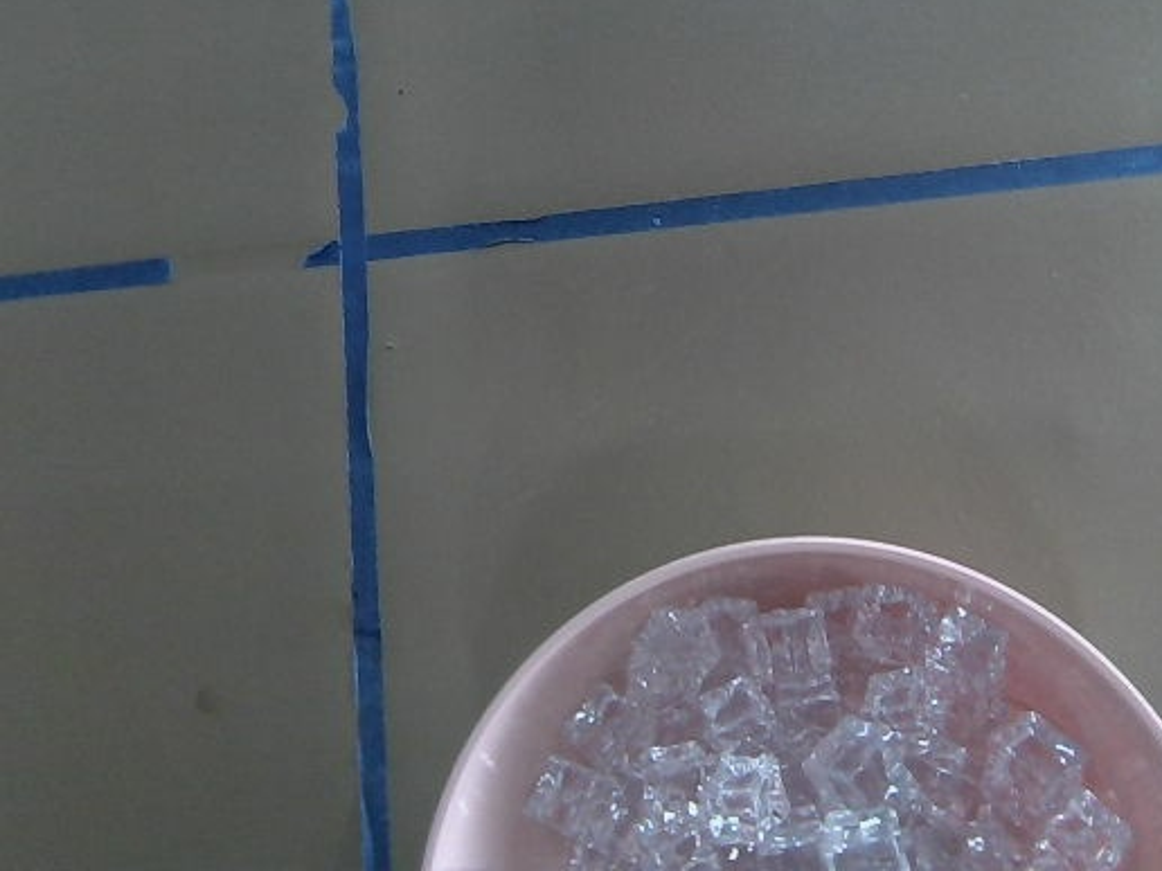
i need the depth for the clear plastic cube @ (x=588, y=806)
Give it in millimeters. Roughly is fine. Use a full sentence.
Relative to the camera, the clear plastic cube @ (x=588, y=806) sits at a depth of 315 millimetres.
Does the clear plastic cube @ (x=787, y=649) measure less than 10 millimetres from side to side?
no
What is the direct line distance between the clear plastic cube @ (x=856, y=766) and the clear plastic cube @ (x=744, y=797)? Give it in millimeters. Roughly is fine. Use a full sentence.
The distance of the clear plastic cube @ (x=856, y=766) from the clear plastic cube @ (x=744, y=797) is about 34 millimetres.
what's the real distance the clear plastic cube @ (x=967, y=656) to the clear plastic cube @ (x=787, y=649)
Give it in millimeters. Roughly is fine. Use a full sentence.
The distance separating the clear plastic cube @ (x=967, y=656) and the clear plastic cube @ (x=787, y=649) is roughly 53 millimetres.
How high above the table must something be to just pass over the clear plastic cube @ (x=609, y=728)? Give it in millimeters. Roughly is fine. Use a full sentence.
The top of the clear plastic cube @ (x=609, y=728) is 47 millimetres above the table.
